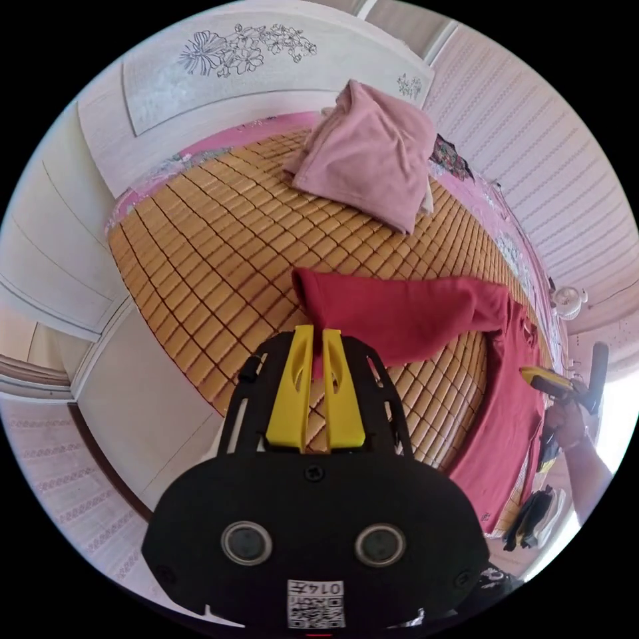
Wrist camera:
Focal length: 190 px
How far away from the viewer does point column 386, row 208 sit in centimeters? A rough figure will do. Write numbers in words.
Twenty-seven centimetres
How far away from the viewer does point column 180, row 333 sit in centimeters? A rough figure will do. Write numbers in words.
Eighteen centimetres
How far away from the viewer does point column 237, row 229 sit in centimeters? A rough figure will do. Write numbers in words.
Twenty-three centimetres
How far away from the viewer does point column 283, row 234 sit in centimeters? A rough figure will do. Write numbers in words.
Twenty-four centimetres
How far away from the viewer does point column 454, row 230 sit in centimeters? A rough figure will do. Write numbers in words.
Thirty-six centimetres
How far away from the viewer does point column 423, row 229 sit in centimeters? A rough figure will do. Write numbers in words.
Thirty-two centimetres
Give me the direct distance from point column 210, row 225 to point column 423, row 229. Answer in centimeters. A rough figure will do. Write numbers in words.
Thirty-eight centimetres
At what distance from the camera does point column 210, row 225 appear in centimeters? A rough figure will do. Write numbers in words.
Twenty-two centimetres
